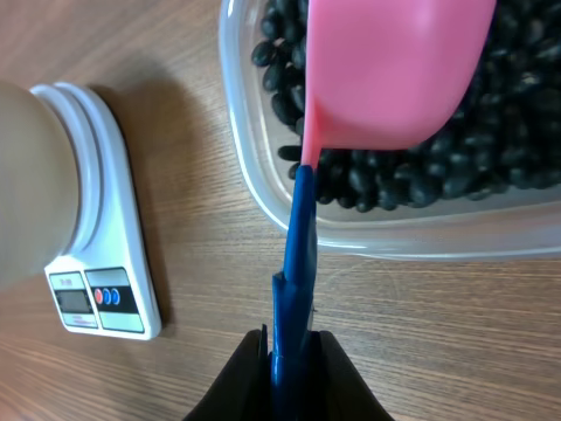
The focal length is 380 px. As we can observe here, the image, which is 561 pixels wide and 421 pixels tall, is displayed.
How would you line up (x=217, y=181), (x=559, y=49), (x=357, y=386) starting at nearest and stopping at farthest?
(x=357, y=386), (x=559, y=49), (x=217, y=181)

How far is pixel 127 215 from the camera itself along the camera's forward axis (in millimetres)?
291

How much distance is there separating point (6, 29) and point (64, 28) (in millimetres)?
132

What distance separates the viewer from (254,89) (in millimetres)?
141

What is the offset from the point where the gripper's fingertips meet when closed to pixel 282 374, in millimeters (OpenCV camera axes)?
(-2, -3, -21)

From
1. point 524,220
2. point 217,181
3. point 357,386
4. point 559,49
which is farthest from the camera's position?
point 217,181

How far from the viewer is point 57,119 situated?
280mm

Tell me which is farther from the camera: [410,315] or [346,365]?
[410,315]

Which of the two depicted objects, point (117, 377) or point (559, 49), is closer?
point (559, 49)

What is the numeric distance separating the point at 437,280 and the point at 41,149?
253 mm

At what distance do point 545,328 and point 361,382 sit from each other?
12.8cm

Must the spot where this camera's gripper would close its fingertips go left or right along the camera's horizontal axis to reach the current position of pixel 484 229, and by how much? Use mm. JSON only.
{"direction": "right", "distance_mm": 52}

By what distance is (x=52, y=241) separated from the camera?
10.60 inches

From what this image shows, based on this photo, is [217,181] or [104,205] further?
[104,205]

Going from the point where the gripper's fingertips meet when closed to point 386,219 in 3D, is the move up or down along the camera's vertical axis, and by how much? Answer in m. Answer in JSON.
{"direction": "up", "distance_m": 0.032}

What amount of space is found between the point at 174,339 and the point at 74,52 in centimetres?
26.7

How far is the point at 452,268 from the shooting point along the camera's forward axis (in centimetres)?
17.0

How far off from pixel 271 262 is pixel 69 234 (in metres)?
0.161

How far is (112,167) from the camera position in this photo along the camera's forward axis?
11.33 inches

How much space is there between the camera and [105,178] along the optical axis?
0.949 ft

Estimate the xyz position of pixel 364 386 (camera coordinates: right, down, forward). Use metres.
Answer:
(0.015, 0.031, 0.066)

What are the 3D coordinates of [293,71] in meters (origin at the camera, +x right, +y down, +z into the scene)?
(0.005, -0.051, 0.139)

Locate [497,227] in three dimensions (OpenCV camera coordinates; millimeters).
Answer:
(56, 4, 96)

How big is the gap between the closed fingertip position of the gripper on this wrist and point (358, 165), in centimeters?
7.0

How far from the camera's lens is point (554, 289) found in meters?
0.148

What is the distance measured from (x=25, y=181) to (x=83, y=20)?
0.561ft

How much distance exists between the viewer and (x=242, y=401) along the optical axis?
6.1 centimetres
